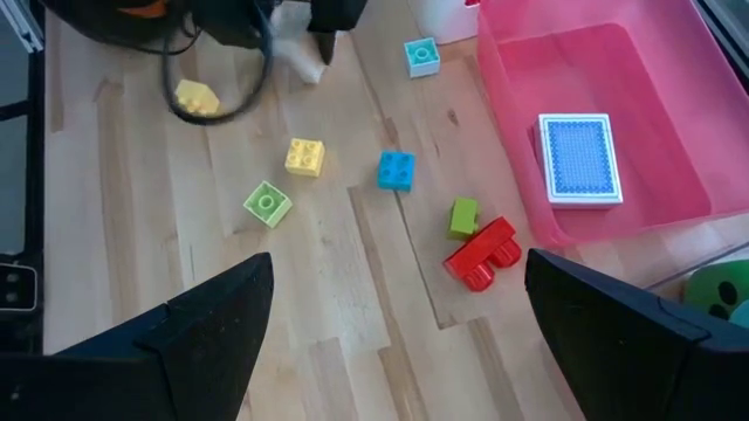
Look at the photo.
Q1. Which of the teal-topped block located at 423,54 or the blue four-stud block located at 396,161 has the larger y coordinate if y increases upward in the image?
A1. The teal-topped block

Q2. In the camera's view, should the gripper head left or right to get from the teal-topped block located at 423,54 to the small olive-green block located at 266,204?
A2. Left

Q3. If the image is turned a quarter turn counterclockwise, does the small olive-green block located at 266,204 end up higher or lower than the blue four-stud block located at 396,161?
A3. Lower

